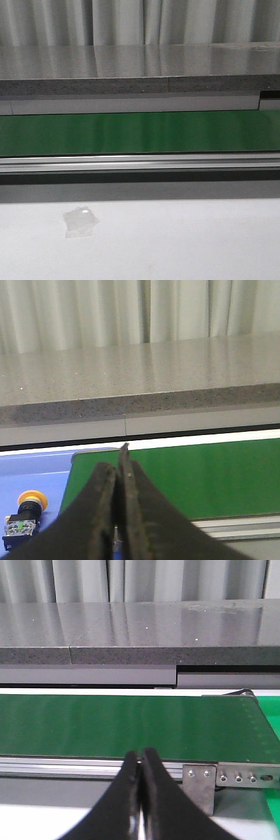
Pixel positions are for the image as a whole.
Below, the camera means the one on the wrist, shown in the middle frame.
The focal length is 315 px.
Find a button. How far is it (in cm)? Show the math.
Location: (24, 518)
Opposite edges: (5, 549), (42, 493)
Size in pixels = sqrt((42 - 5)^2 + (549 - 493)^2) = 67 px
True size: about 8.1 cm
Distance = focal length * true size / size in pixels = 315 * 8.1 / 67 = 38.1 cm
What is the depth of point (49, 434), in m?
0.622
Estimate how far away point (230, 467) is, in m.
0.379
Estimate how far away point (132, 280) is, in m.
1.071
